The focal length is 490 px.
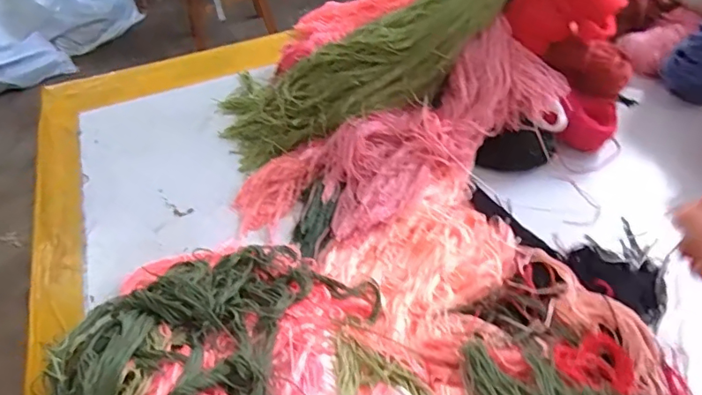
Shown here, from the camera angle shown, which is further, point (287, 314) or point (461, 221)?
point (461, 221)

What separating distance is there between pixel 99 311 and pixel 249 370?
0.163m

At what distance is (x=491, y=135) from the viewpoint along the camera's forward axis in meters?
0.529

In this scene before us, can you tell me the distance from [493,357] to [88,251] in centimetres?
38.4

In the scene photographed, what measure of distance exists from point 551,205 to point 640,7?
35.9 cm

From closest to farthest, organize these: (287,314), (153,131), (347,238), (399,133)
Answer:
(287,314) → (347,238) → (399,133) → (153,131)

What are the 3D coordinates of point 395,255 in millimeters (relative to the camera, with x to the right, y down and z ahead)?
(41, 53, 467)

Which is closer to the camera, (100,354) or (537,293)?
(100,354)

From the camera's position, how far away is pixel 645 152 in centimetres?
56.8

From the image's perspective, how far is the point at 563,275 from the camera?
417 mm

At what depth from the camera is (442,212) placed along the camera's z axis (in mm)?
485

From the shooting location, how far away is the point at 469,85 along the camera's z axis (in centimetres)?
51.1

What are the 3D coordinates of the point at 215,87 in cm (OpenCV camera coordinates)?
(-19.0, -15.5, 67.8)

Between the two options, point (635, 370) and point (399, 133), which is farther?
point (399, 133)

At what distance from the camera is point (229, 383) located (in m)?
0.344

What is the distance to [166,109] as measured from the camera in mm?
643

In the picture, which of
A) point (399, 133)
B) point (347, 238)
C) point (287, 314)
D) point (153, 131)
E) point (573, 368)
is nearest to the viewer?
point (573, 368)

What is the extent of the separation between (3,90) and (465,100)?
191.9 cm

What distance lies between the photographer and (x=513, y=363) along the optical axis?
1.131 feet

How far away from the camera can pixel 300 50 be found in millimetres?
640

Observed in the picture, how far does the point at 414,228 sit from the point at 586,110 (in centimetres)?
24.0

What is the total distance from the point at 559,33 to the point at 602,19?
0.136 ft

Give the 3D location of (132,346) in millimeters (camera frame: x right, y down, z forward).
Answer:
(-159, 108, 362)
